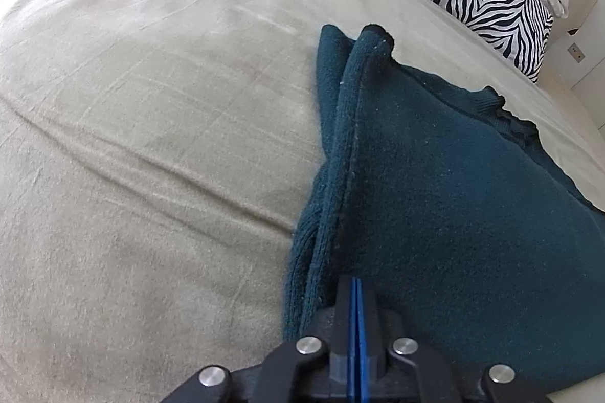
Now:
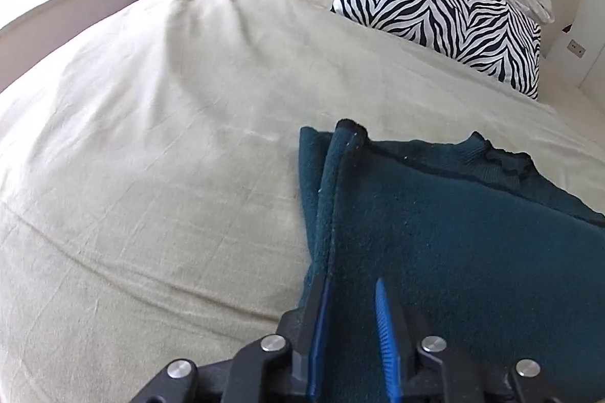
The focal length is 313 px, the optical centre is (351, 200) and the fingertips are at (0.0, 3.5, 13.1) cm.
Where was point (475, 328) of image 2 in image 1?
[493, 271]
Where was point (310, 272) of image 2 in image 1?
[323, 171]
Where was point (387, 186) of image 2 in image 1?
[408, 102]
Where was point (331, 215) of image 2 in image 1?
[355, 108]
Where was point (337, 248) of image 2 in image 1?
[360, 145]
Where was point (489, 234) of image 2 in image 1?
[505, 183]
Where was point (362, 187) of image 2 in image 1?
[385, 95]
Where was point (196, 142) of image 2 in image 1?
[203, 15]
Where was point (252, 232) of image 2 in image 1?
[256, 116]
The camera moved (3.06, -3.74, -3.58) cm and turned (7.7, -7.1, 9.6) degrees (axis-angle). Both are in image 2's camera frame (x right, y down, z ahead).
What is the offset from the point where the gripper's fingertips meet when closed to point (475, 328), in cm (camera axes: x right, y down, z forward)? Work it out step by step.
Match in image 1: (493, 271)
Lens distortion: significant, but it mostly cancels in the depth
Without the rotation = (493, 271) rotated by (-7.7, 7.1, -9.6) degrees = (564, 292)
Disparity in x = 564 - 475 = 89 px
Pixels from centre = 564 - 351 = 213 px
Depth = (focal length × move right - pixels from centre × move ahead) / disparity = (313 × 3.06 - 213 × (-3.58)) / 89 = (957.78 - (-762.54)) / 89 = 1720.32 / 89 = 19.3 cm
Right of the camera ≈ 8.6 cm
Down from the camera ≈ 8.9 cm
Offset = (right, down, depth) - fingertips = (8.6, 8.9, 19.3) - (0.0, 3.5, 13.1) = (8.6, 5.4, 6.2) cm
If I closed now, would that point be between the fingertips? no
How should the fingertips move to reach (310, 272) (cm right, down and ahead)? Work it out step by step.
Match in image 1: (323, 171)
Lens distortion: small
Without the rotation = (323, 171) rotated by (-7.7, 7.1, -9.6) degrees = (361, 215)
Disparity in y = 215 - 272 = -57 px
Pixels from centre = 215 - 200 = 15 px
Depth = (focal length × move down - pixels from centre × move ahead) / disparity = (313 × (-3.74) - 15 × (-3.58)) / (-57) = (-1170.62 - (-53.7)) / (-57) = -1116.92 / (-57) = 19.6 cm
Right of the camera ≈ -2.7 cm
Down from the camera ≈ 4.6 cm
Offset = (right, down, depth) - fingertips = (-2.7, 4.6, 19.6) - (0.0, 3.5, 13.1) = (-2.7, 1.1, 6.5) cm
If I closed now, would that point be between the fingertips? no
